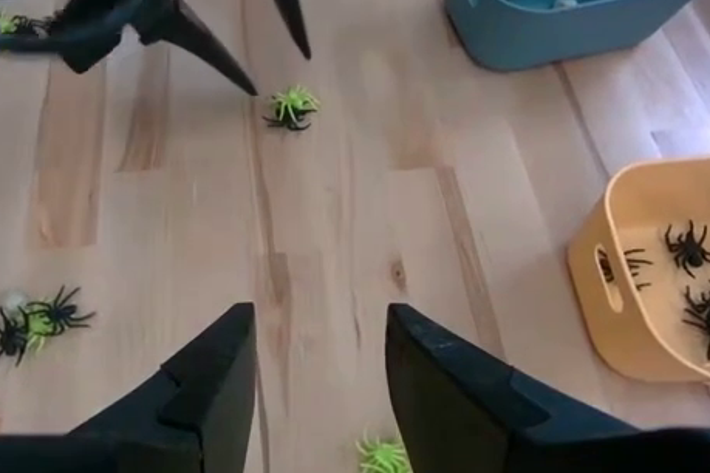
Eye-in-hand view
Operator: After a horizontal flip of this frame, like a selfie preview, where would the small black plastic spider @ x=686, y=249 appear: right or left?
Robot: left
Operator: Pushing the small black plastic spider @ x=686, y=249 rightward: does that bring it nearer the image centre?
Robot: no
